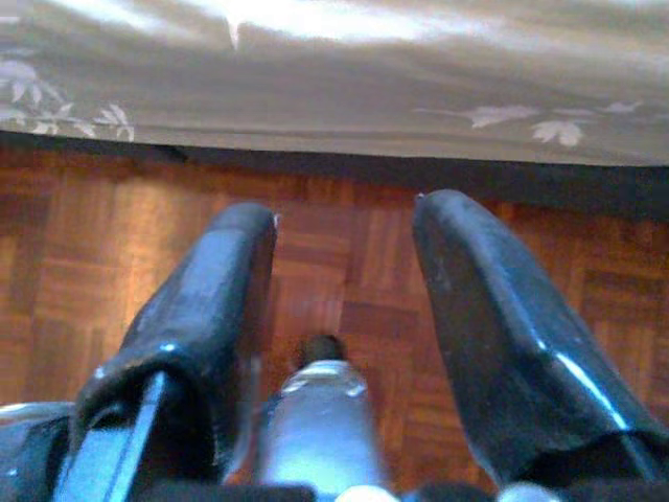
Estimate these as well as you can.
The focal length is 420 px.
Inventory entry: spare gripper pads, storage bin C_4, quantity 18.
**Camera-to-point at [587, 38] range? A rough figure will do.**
The distance between the lens and the point at [587, 38] is 29 cm.

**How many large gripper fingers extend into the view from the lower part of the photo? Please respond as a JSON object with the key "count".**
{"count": 2}

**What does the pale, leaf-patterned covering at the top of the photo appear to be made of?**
Shiny fabric

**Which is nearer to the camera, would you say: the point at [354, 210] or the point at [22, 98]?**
Of the two, the point at [354, 210] and the point at [22, 98], the one nearest the camera is the point at [22, 98].

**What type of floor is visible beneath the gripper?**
Wooden parquet floor

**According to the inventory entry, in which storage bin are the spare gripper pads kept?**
The spare gripper pads are kept in storage bin C_4.

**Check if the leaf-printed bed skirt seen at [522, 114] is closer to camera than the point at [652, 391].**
yes

